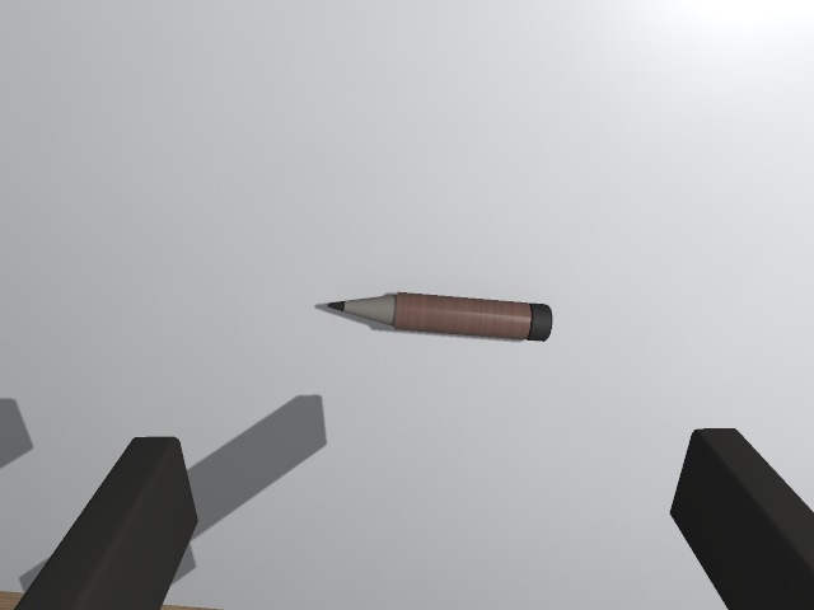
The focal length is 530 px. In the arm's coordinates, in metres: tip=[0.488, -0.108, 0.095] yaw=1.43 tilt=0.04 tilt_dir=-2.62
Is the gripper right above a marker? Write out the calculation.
Marker: at (454, 315)
Where the gripper would land: (422, 269)
Offset right in the image ≈ 0.012 m
Offset up in the image ≈ -0.014 m
Image right, in the arm's axes = (cos(yaw), sin(yaw)) = (cos(1.43), sin(1.43)) = (0.140, 0.990)
Image up, in the arm's axes = (-sin(yaw), cos(yaw)) = (-0.990, 0.140)
Move = offset right × image right + offset up × image up = 0.012 × (0.140, 0.990) + (-0.014) × (-0.990, 0.140) = (0.016, 0.010) m
Target = tip + move = (0.488, -0.108) + (0.016, 0.010) = (0.504, -0.098) m
Distance to move = √(0.016² + 0.010²) = 0.019 m
Lined up (within 0.02 m)? 0.019 < 0.02, so yes
